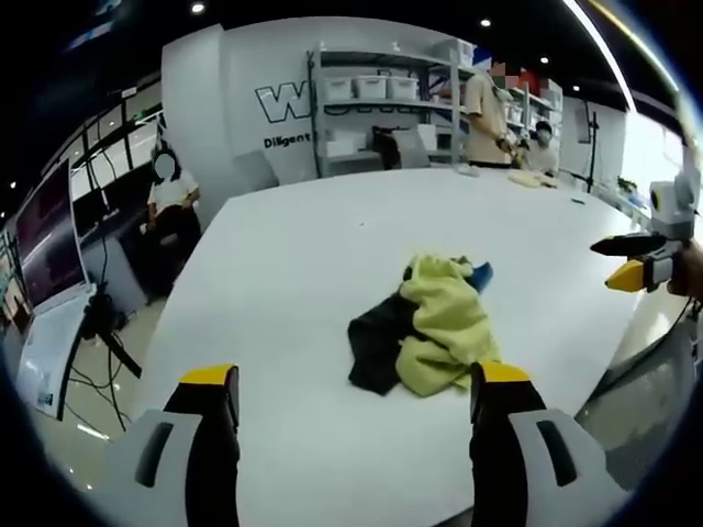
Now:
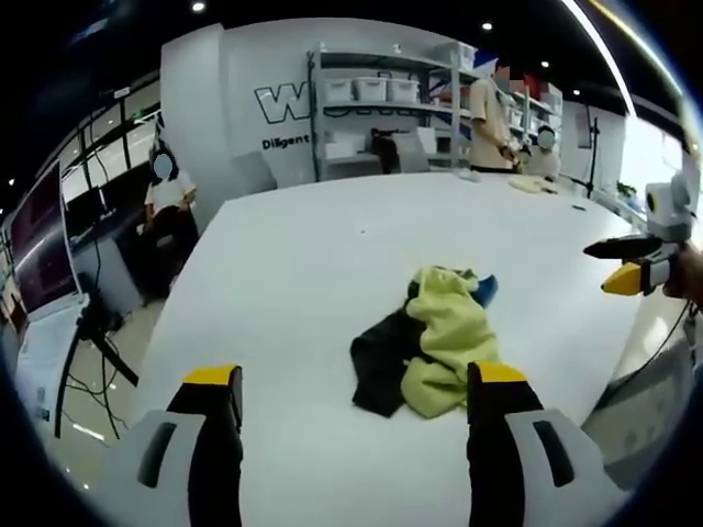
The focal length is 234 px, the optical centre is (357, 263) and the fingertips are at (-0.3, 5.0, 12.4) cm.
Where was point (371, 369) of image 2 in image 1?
[369, 351]
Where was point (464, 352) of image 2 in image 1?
[457, 332]
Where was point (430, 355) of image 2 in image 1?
[423, 333]
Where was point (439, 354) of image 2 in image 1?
[433, 332]
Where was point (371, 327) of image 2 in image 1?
[368, 310]
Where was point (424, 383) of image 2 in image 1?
[418, 361]
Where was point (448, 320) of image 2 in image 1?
[439, 298]
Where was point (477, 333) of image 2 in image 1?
[469, 313]
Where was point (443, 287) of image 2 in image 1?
[437, 271]
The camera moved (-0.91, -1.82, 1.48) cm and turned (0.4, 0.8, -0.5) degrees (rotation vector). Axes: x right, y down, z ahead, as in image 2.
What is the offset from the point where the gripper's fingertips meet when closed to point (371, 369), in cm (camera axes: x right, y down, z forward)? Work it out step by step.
Same point in image 1: (369, 351)
Lens distortion: too large to triangulate
Estimated depth ~ 25.8 cm
Right of the camera ~ 1.7 cm
Down from the camera ~ 12.7 cm
Offset = (right, down, depth) - fingertips = (1.7, 12.7, 25.8) - (-0.3, 5.0, 12.4) = (2.0, 7.7, 13.4) cm
Between the fingers? no
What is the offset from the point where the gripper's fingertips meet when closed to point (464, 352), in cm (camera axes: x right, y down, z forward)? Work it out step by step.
Same point in image 1: (457, 332)
Lens distortion: too large to triangulate
Estimated depth ~ 22.2 cm
Right of the camera ~ 11.6 cm
Down from the camera ~ 9.8 cm
Offset = (right, down, depth) - fingertips = (11.6, 9.8, 22.2) - (-0.3, 5.0, 12.4) = (11.9, 4.8, 9.8) cm
Between the fingers? no
